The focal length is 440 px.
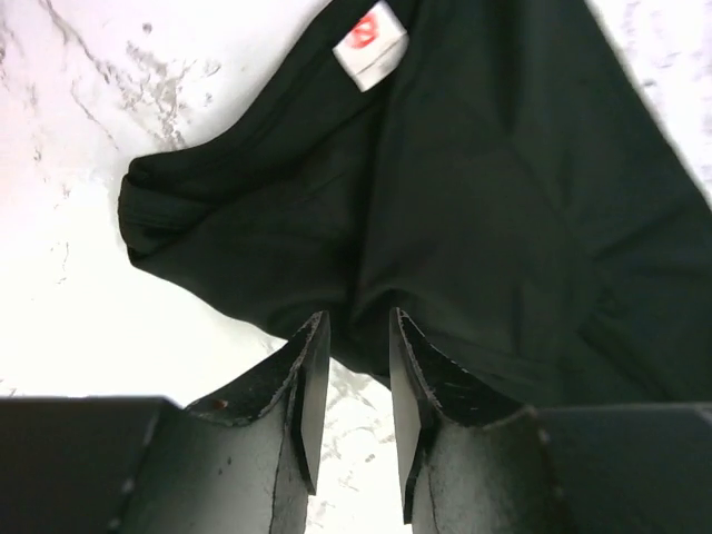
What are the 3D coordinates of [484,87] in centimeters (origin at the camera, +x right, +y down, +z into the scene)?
(5.9, -8.8, 21.0)

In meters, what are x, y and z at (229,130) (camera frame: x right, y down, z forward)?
(-0.054, -0.057, 0.178)

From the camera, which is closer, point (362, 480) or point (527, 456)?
point (527, 456)

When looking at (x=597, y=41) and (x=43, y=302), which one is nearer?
(x=43, y=302)

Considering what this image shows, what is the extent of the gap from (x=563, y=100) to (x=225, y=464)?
24.2 cm

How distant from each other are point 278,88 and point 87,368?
0.143m

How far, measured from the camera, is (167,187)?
17.5cm

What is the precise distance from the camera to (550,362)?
269 mm

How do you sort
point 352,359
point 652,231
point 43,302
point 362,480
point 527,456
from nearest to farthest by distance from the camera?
point 527,456 < point 43,302 < point 352,359 < point 362,480 < point 652,231

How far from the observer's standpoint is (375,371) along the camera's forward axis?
22.9 cm

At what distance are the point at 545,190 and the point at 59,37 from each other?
0.740ft

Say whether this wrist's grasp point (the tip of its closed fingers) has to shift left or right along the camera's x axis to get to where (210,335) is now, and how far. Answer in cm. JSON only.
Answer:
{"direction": "left", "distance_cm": 6.7}

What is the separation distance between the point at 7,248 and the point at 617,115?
30.1 cm

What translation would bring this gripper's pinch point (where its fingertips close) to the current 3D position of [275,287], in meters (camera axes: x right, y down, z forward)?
(-0.037, -0.010, 0.047)

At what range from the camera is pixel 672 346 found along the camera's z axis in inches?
12.10

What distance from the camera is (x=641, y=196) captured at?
267 mm

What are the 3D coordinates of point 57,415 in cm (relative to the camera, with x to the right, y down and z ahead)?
(-2.4, 1.1, 3.3)

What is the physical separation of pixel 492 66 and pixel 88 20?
0.170 m

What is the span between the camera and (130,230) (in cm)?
17.4

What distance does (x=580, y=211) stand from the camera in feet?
0.811

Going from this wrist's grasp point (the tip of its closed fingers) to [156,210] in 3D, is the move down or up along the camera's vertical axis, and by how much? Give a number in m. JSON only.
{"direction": "up", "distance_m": 0.042}

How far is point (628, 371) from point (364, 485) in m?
0.192

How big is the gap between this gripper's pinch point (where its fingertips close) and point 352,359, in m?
0.077

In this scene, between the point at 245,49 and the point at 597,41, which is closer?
the point at 245,49

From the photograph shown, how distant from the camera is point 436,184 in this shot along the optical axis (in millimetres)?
215

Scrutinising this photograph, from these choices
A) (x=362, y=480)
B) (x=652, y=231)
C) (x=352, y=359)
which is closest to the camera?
(x=352, y=359)

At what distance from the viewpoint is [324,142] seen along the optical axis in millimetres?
195
